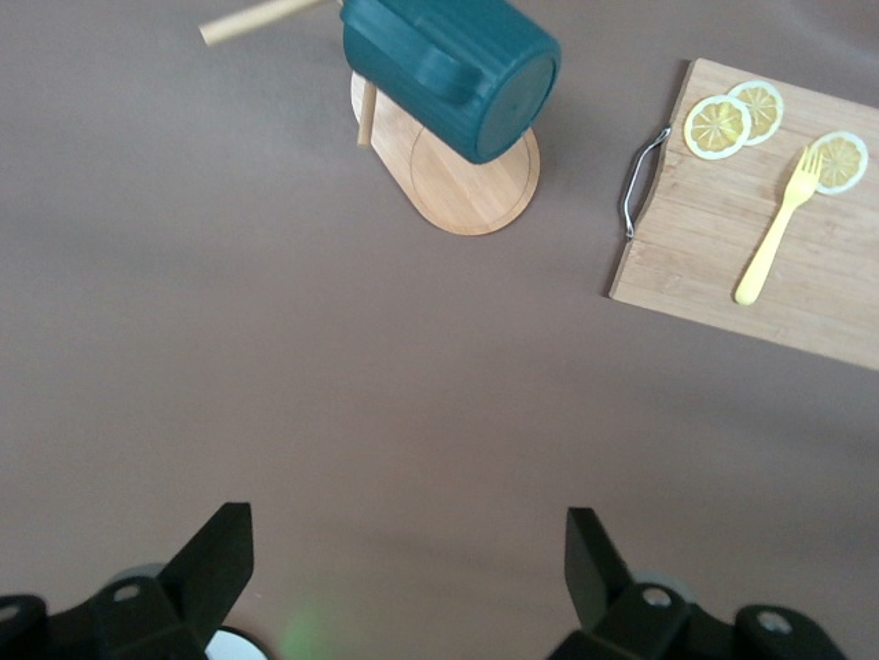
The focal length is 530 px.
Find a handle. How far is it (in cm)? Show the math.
Location: (751, 282)
Endpoints: (741, 304), (790, 207)
Apparent size = √((790 - 741)² + (304 - 207)²) = 109 px
Real size ≈ 10.4 cm
Depth = focal length · real size / apparent size = 530 · 10.4 / 109 = 50.6 cm
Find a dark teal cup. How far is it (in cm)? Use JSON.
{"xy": [469, 65], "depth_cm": 24.8}
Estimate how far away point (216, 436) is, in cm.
62.9
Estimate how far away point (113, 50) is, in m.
0.521
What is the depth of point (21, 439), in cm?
63.8
